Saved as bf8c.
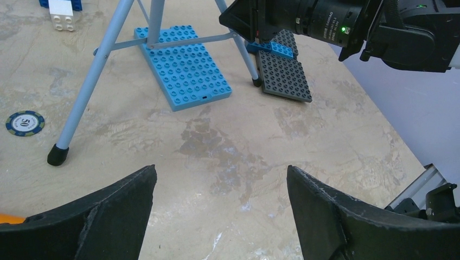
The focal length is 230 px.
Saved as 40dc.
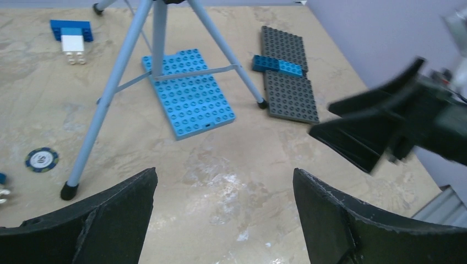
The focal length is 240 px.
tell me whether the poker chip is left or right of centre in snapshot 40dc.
left

